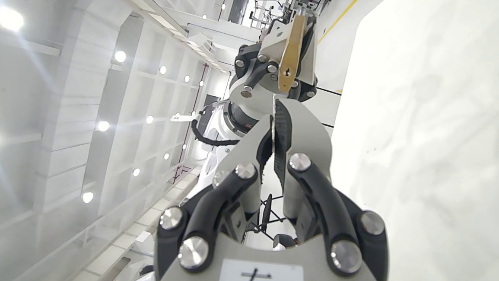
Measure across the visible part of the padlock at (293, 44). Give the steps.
Actual size ≈ 5.7 cm
Opposite edges: (282, 91), (301, 15)
Size in pixels = √((301 − 282)² + (91 − 15)²) = 78 px
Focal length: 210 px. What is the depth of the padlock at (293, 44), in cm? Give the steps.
Depth = focal length × actual size ÷ size in pixels = 210 × 5.7 ÷ 78 = 15.3 cm
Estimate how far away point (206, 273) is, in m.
0.061
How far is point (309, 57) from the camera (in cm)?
15.6
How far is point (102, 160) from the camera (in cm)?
425.7
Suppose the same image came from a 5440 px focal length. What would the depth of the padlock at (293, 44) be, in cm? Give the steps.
Depth = focal length × actual size ÷ size in pixels = 5440 × 5.7 ÷ 78 = 397.5 cm
